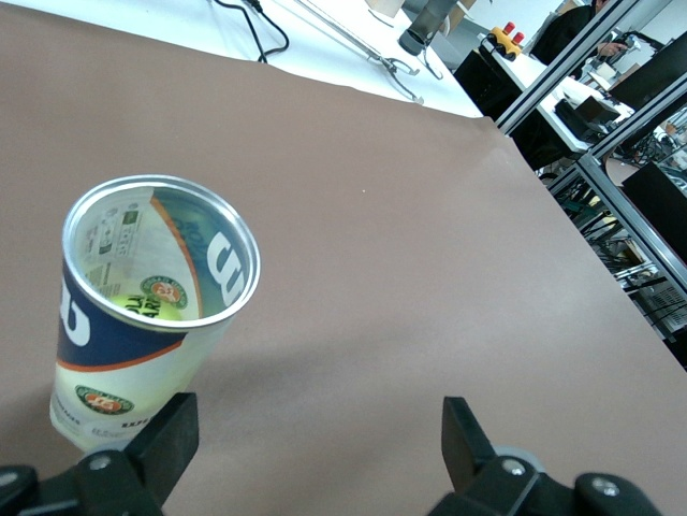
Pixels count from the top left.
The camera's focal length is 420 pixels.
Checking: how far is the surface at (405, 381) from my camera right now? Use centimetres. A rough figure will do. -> About 47 centimetres from the camera.
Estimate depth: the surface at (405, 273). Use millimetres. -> Its depth is about 573 millimetres.
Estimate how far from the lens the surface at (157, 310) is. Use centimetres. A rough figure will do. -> The camera is 23 centimetres from the surface at (157, 310).
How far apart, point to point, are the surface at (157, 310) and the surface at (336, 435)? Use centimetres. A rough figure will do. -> About 23 centimetres, straight-line.
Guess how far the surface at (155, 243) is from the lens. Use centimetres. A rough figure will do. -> Roughly 21 centimetres.
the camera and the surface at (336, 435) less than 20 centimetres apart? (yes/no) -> no
